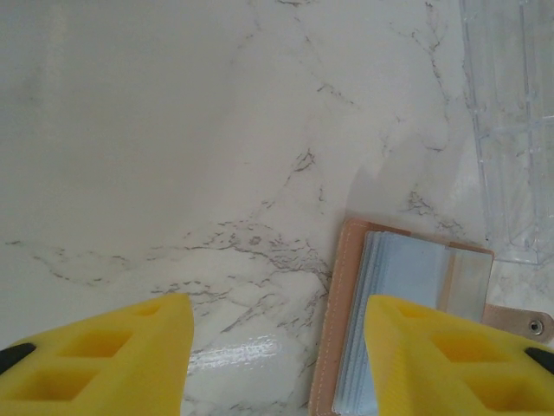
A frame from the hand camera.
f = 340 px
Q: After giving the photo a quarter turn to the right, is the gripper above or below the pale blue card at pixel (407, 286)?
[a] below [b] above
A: b
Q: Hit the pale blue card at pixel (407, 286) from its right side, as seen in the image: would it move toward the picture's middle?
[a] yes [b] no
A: a
